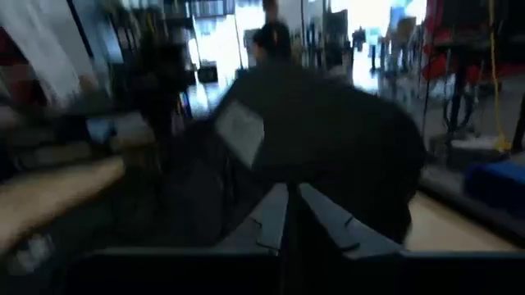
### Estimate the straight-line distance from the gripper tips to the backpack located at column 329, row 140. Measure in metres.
0.115

